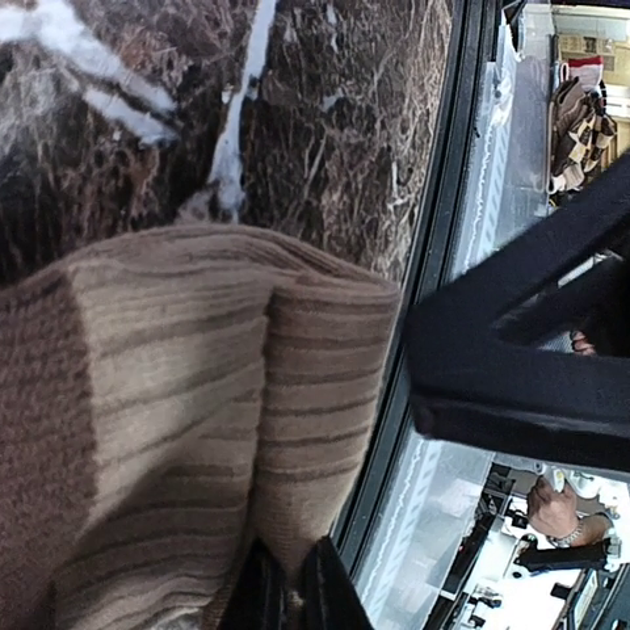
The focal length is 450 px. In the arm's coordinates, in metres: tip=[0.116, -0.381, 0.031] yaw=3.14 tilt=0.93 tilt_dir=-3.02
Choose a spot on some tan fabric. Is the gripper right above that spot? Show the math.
Tan fabric: pixel (219, 406)
Going straight down, the gripper lands at: (231, 519)
Gap right in the picture ≈ -0.012 m
Gap up in the picture ≈ 0.042 m
Picture right, in the arm's axes = (cos(yaw), sin(yaw)) = (cos(3.14), sin(3.14)) = (-1.000, 0.002)
Picture up, in the arm's axes = (-sin(yaw), cos(yaw)) = (-0.002, -1.000)
Move = gap right · picture right + gap up · picture up = -0.012 · (-1.000, 0.002) + 0.042 · (-0.002, -1.000) = (0.012, -0.042) m
Target = tip + move = (0.116, -0.381) + (0.012, -0.042) = (0.128, -0.423) m
Distance to move = √(0.012² + (-0.042)²) = 0.044 m
Lined up (within 0.02 m)? 0.044 ≥ 0.02, so no
